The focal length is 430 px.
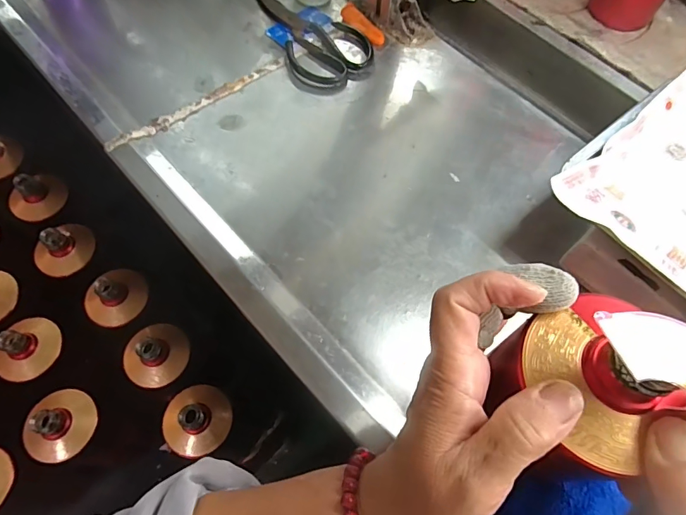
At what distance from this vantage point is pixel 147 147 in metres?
0.459

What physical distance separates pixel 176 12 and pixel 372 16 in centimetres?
25.5

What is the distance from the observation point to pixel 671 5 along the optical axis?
0.576 meters

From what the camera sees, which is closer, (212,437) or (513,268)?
(513,268)

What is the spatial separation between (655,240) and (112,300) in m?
0.593

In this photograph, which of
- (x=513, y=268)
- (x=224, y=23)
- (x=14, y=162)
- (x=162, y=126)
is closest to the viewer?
(x=513, y=268)

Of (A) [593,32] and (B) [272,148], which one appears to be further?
(A) [593,32]

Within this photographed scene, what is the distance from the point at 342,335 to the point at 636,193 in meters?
0.300

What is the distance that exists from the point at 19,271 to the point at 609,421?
696 mm

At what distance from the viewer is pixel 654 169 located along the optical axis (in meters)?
0.408

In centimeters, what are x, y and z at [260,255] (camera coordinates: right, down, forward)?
(-7.6, -0.2, 40.3)

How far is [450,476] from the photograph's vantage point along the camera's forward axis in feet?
0.557

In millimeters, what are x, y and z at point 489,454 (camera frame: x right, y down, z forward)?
(58, 78, 166)

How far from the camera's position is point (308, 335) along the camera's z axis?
0.369 meters

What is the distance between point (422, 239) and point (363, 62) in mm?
259

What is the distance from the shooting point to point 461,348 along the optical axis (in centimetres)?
18.6

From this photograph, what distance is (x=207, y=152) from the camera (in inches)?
18.53

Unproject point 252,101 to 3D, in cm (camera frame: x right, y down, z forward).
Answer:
(-10.5, -18.1, 51.4)

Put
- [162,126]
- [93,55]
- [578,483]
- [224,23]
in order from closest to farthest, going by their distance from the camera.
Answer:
[578,483] < [162,126] < [93,55] < [224,23]

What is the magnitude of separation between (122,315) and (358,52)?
0.455 m

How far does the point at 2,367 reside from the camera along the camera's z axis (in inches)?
20.80

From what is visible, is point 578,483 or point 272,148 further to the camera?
point 272,148

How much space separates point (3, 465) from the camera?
48.4 cm
